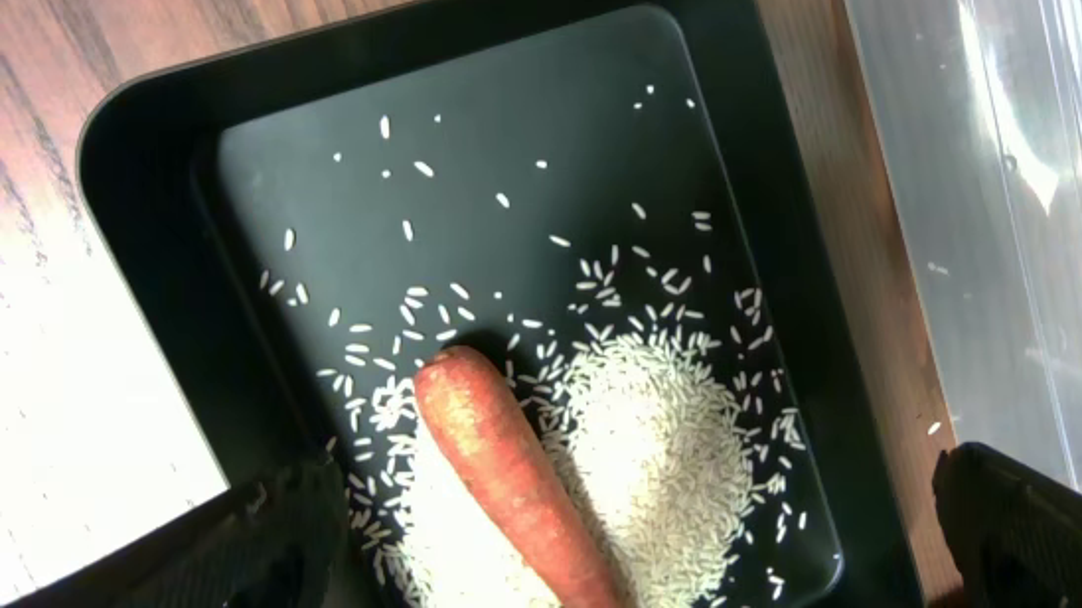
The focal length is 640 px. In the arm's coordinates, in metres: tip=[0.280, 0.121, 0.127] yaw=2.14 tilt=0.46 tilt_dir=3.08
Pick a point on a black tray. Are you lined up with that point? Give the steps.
Black tray: pixel (506, 68)
Spot straight below the gripper: (525, 315)
Gap right in the picture: about -0.006 m
Gap up in the picture: about 0.083 m
Picture right, in the arm's axes = (cos(yaw), sin(yaw)) = (cos(2.14), sin(2.14)) = (-0.539, 0.842)
Picture up, in the arm's axes = (-sin(yaw), cos(yaw)) = (-0.842, -0.539)
Move = gap right * picture right + gap up * picture up = -0.006 * (-0.539, 0.842) + 0.083 * (-0.842, -0.539) = (-0.067, -0.050) m
New position = tip + move = (0.280, 0.121) + (-0.067, -0.050) = (0.213, 0.071) m
Length of the move = sqrt((-0.067)^2 + (-0.050)^2) = 0.084 m
Lined up (within 0.02 m)? 0.084 >= 0.02, so no
